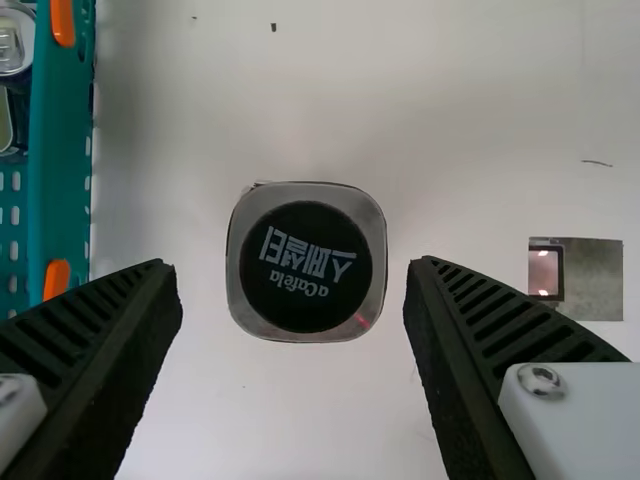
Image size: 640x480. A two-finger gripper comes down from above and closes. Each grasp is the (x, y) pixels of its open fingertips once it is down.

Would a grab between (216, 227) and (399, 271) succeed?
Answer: Yes

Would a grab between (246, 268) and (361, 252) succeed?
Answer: No

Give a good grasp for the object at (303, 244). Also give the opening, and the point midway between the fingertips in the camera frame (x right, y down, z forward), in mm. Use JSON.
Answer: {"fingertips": [[209, 261], [399, 265]], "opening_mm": 83, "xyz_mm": [-6, 13, 170]}

